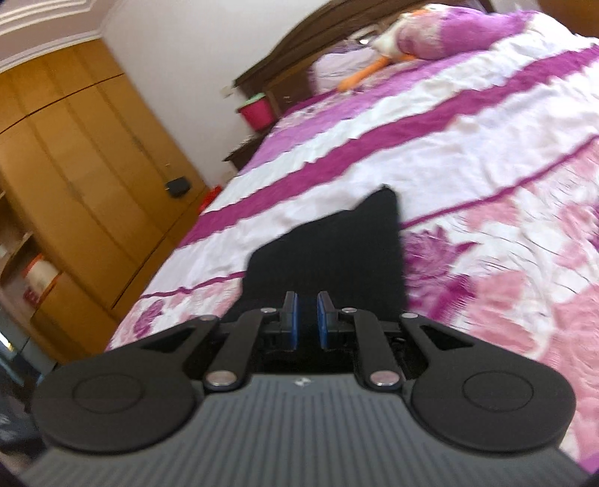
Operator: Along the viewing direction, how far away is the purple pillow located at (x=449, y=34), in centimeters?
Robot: 69.8 centimeters.
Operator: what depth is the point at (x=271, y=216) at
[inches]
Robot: 21.2 inches.
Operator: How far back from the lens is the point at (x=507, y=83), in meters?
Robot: 0.395 meters.
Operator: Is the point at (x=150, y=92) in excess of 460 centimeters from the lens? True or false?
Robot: False.
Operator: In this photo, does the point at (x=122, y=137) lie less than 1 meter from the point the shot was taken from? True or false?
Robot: False.
